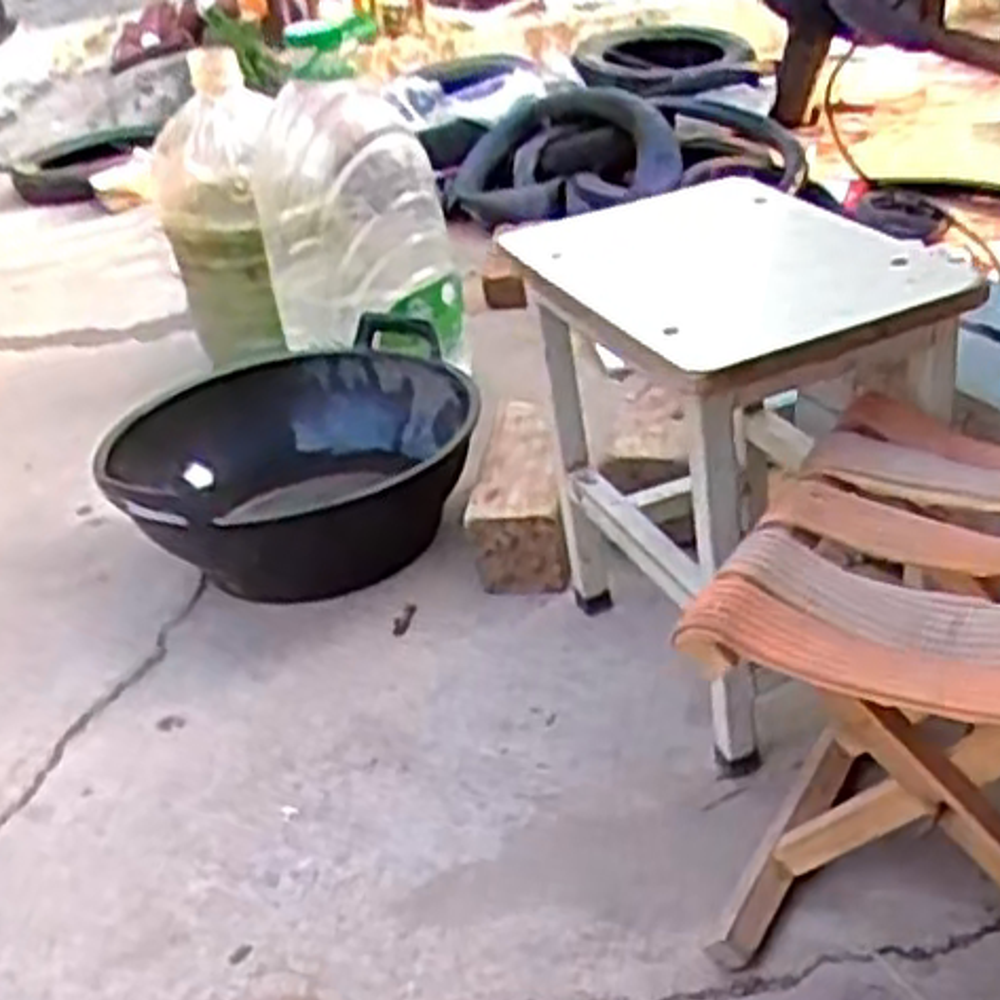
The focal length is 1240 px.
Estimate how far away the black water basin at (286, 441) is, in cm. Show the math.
Edge pixels: (137, 528), (479, 393)
True size ≈ 38.0 cm
Apparent size = sqrt((479 - 137)^2 + (528 - 393)^2) = 368 px
Depth = focal length * true size / apparent size = 1240 * 38.0 / 368 = 128.0 cm
